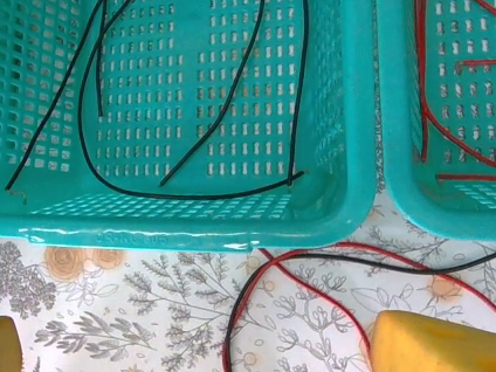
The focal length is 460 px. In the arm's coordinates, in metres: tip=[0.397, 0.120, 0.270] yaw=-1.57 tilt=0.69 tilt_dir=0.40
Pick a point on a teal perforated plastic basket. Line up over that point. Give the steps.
Teal perforated plastic basket: pixel (172, 54)
Where the gripper would land: (302, 272)
Gap right in the picture ≈ -0.094 m
Gap up in the picture ≈ 0.178 m
Picture right, in the arm's axes = (cos(yaw), sin(yaw)) = (cos(-1.57), sin(-1.57)) = (0.001, -1.000)
Picture up, in the arm's axes = (-sin(yaw), cos(yaw)) = (1.000, 0.001)
Move = gap right · picture right + gap up · picture up = -0.094 · (0.001, -1.000) + 0.178 · (1.000, 0.001) = (0.178, 0.094) m
Goal = tip + move = (0.397, 0.120) + (0.178, 0.094) = (0.575, 0.214) m
Length of the move = √(0.178² + 0.094²) = 0.201 m
Already lined up (within 0.02 m)? 0.201 ≥ 0.02, so no
